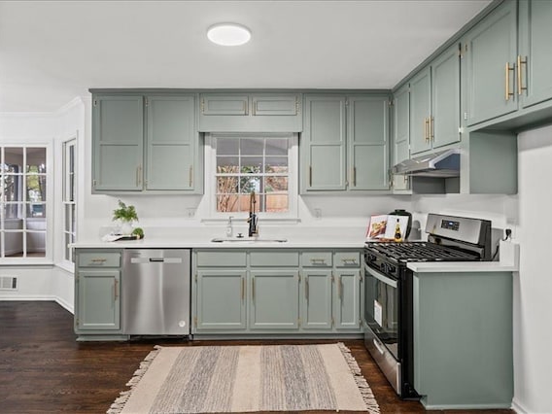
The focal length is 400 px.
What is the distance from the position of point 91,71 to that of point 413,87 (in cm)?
279

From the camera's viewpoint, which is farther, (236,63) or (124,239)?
(124,239)

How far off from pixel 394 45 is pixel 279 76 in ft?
3.54

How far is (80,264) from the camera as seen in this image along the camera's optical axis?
3.74 meters

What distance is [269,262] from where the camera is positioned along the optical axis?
374 centimetres

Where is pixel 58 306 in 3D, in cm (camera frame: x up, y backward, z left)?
(-120, -488, 261)

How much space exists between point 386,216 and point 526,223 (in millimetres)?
1760

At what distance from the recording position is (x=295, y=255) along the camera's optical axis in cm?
375

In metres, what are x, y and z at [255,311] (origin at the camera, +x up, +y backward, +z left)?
(-0.96, -3.73, 0.19)

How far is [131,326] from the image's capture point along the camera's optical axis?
3.69 m

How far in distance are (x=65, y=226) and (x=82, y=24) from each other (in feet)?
10.2

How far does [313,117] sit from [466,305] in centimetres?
229

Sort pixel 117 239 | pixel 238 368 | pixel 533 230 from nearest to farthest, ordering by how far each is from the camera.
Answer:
pixel 533 230 < pixel 238 368 < pixel 117 239

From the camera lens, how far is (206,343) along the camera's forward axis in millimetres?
3693

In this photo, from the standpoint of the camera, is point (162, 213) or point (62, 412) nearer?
point (62, 412)

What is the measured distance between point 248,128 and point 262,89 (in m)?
0.41

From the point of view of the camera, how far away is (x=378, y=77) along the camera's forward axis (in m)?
3.68

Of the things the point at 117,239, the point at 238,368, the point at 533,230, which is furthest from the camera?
the point at 117,239

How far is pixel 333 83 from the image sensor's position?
3.83m

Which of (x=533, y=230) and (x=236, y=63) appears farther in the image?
(x=236, y=63)

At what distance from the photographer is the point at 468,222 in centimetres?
296

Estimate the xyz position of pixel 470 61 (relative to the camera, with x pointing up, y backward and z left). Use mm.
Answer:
(912, -2535, -1223)

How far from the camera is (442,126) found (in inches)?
115
